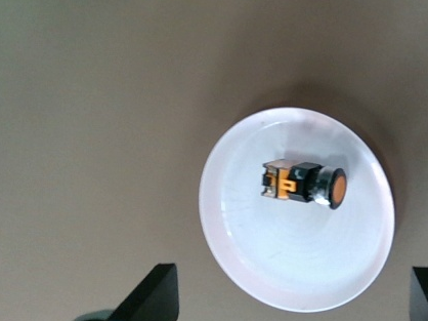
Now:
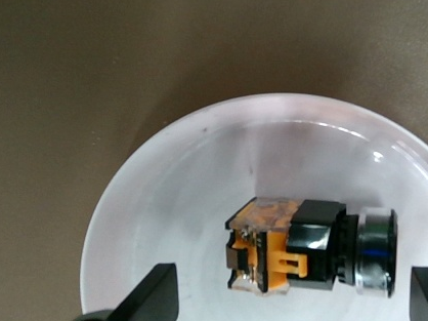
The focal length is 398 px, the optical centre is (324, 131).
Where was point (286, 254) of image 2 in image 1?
[286, 181]
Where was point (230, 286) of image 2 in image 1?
[263, 194]
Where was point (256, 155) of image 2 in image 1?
[285, 137]
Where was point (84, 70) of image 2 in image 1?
[213, 90]
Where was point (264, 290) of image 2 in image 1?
[276, 197]
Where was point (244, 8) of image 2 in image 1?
[286, 66]
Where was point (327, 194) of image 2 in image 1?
[318, 161]
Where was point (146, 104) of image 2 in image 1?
[239, 108]
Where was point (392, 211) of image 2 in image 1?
[338, 169]
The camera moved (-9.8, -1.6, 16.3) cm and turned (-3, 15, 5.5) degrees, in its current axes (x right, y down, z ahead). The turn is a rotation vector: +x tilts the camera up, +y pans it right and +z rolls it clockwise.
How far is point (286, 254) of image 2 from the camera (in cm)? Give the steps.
Match in image 1: (286, 181)
Lens distortion: small
Corrected for the turn = (286, 181) rotated by (3, -15, -5.5) degrees = (181, 171)
Disparity in x = 181 − 286 = -105 px
Pixels from centre = 181 − 324 = -143 px
Depth = (focal length × move right − pixels from centre × move ahead) / disparity = (398 × (-9.8) − (-143) × 16.3) / (-105) = (-3900.4 − (-2330.9)) / (-105) = -1569.5 / (-105) = 14.9 cm
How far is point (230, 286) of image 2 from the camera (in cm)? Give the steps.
Match in image 1: (263, 194)
Lens distortion: small
Corrected for the turn = (263, 194) rotated by (3, -15, -5.5) degrees = (156, 188)
Disparity in y = 188 − 286 = -98 px
Pixels from centre = 188 − 131 = 57 px
Depth = (focal length × move down − pixels from centre × move ahead) / disparity = (398 × (-1.6) − 57 × 16.3) / (-98) = (-636.8 − 929.1) / (-98) = -1565.9 / (-98) = 16.0 cm
